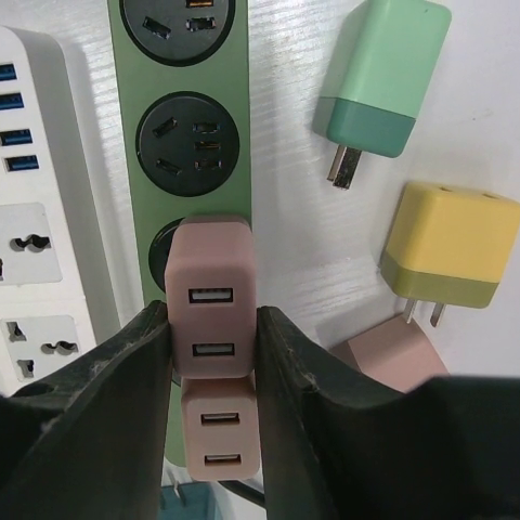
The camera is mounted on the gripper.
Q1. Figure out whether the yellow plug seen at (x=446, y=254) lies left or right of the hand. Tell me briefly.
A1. The answer is right.

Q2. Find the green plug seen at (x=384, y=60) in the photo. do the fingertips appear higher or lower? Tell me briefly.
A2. The fingertips are lower in the photo.

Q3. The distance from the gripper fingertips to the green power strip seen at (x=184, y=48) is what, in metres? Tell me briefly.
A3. Approximately 0.088 m.

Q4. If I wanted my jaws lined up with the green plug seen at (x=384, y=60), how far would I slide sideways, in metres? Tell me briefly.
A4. About 0.051 m to the right.

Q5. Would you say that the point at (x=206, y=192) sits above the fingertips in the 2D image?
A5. Yes.

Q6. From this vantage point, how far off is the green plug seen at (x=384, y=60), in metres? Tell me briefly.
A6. Approximately 0.127 m.

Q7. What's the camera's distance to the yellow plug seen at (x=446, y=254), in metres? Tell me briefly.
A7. That's 0.163 m.

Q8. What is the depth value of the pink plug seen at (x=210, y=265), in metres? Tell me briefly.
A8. The depth is 0.120 m.

